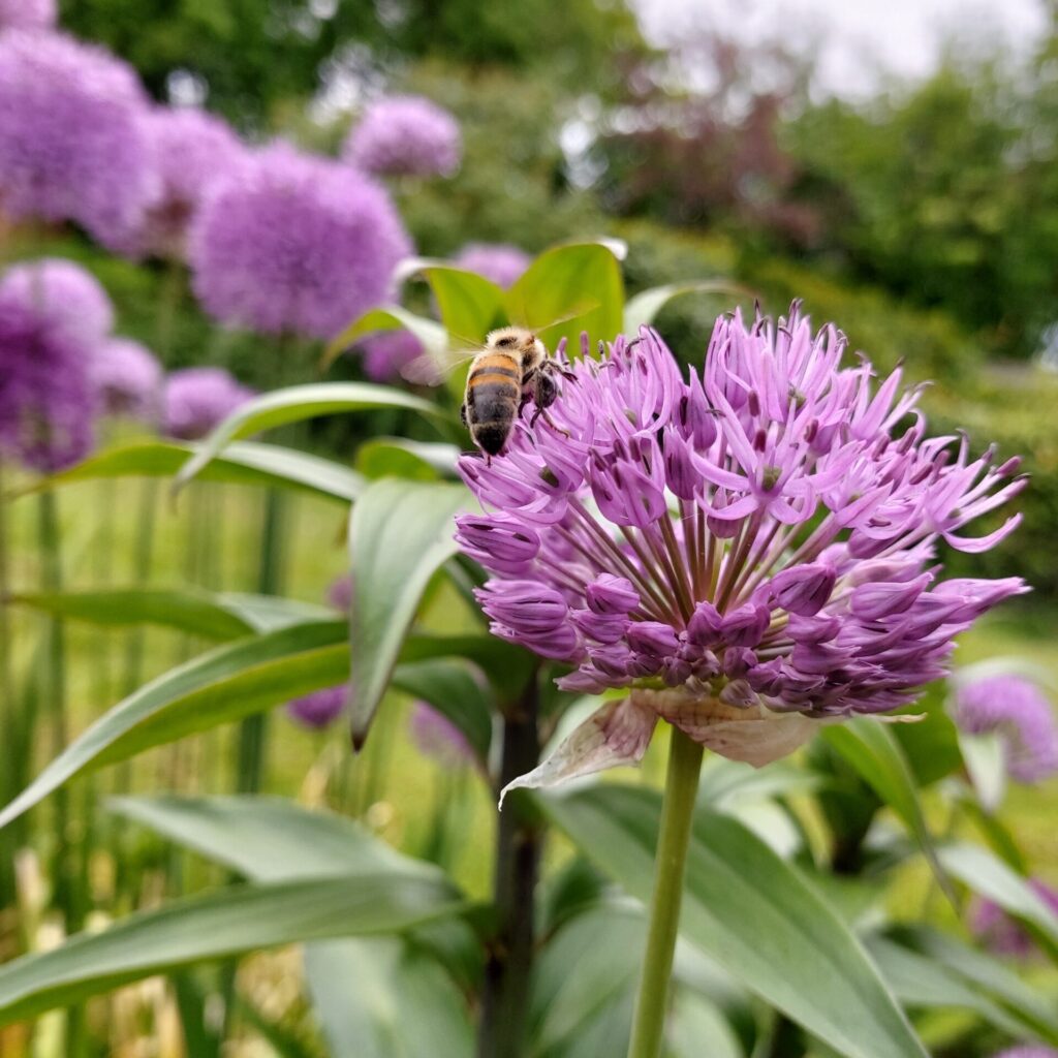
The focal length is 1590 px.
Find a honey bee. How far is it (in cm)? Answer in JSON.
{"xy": [502, 384], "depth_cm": 17.7}
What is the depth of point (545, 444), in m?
0.141
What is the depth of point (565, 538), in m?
0.147
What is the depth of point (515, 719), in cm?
18.7
